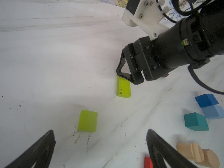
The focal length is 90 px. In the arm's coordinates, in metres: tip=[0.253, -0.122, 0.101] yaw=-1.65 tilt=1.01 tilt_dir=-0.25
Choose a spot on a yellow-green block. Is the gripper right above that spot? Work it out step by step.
Yellow-green block: pixel (88, 121)
Spot straight below the gripper: (87, 138)
Offset right in the picture ≈ -0.005 m
Offset up in the picture ≈ 0.022 m
Picture right, in the arm's axes = (cos(yaw), sin(yaw)) = (cos(-1.65), sin(-1.65)) = (-0.079, -0.997)
Picture up, in the arm's axes = (-sin(yaw), cos(yaw)) = (0.997, -0.079)
Move = offset right × picture right + offset up × picture up = -0.005 × (-0.079, -0.997) + 0.022 × (0.997, -0.079) = (0.022, 0.003) m
Target = tip + move = (0.253, -0.122) + (0.022, 0.003) = (0.275, -0.119) m
Distance to move = √(0.022² + 0.003²) = 0.022 m
Lined up (within 0.02 m)? 0.022 ≥ 0.02, so no
